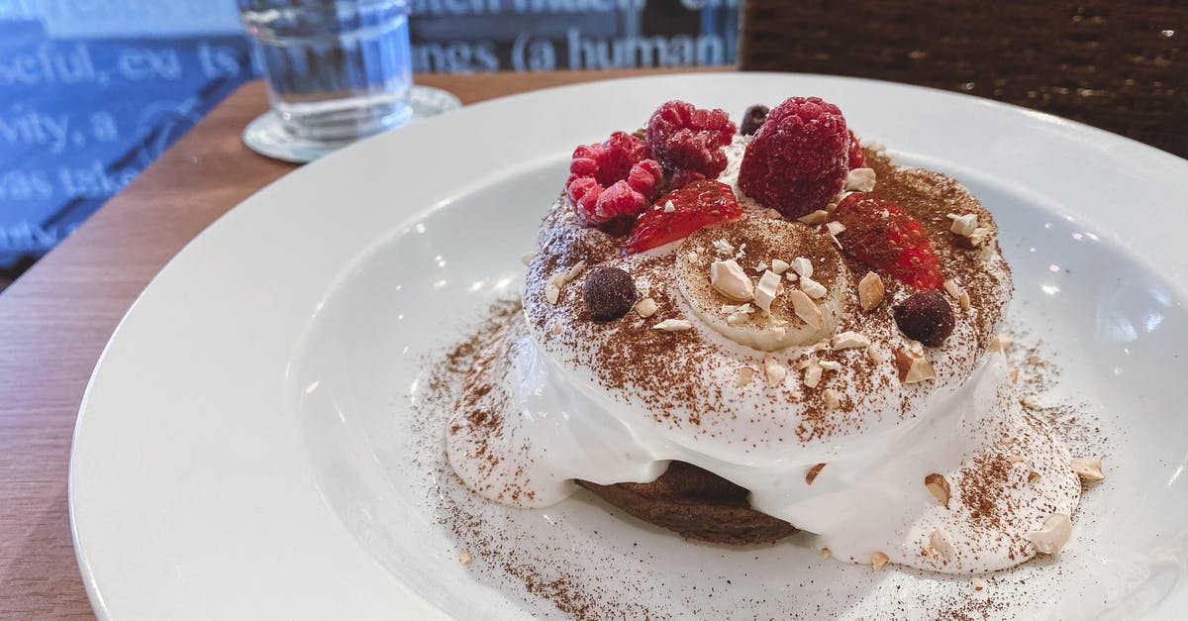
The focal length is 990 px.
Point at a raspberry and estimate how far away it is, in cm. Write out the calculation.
Pixel: (797, 157)
Edges: (767, 206), (830, 104)
Apparent size = √((830 − 767)² + (206 − 104)²) = 120 px
Physical size ≈ 2.4 cm
Distance from the camera = focal length × physical size / apparent size = 990 × 2.4 / 120 = 19.8 cm
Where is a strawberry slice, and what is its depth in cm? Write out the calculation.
Pixel: (683, 214)
Edges: (623, 249), (733, 191)
Apparent size = √((733 − 623)² + (249 − 191)²) = 124 px
Physical size ≈ 2.6 cm
Distance from the camera = focal length × physical size / apparent size = 990 × 2.6 / 124 = 20.8 cm
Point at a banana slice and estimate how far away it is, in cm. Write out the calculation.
Pixel: (768, 288)
Edges: (676, 260), (844, 299)
Apparent size = √((844 − 676)² + (299 − 260)²) = 172 px
Physical size ≈ 3.3 cm
Distance from the camera = focal length × physical size / apparent size = 990 × 3.3 / 172 = 19.0 cm
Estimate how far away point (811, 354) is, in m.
0.18
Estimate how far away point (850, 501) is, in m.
0.20
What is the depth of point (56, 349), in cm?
23.3
